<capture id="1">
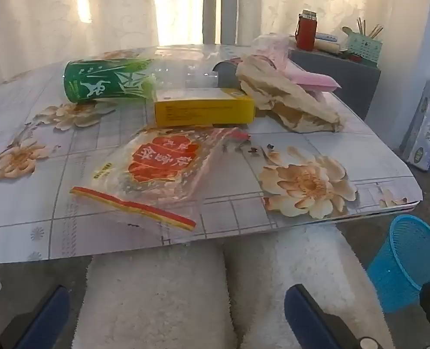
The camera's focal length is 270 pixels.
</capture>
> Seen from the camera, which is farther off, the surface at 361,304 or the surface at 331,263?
The surface at 331,263
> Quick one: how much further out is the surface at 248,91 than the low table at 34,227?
Around 5.0 inches
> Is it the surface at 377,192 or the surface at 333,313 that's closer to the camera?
The surface at 333,313
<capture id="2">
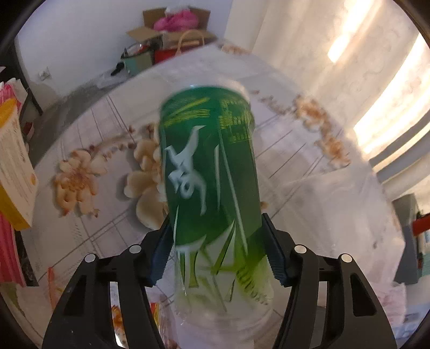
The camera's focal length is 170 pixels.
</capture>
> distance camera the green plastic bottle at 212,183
Around 3.4 inches
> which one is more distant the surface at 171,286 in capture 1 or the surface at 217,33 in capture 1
The surface at 217,33 in capture 1
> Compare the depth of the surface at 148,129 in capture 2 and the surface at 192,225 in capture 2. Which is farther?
The surface at 148,129 in capture 2
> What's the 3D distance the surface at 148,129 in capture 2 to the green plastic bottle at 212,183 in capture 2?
Around 5.8 inches
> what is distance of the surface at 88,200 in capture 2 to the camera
Around 5.5 inches
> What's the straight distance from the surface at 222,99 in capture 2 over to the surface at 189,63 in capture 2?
Around 10.3 inches
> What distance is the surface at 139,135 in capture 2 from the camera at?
Around 7.2 inches
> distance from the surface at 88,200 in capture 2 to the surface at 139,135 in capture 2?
Around 4.0 inches
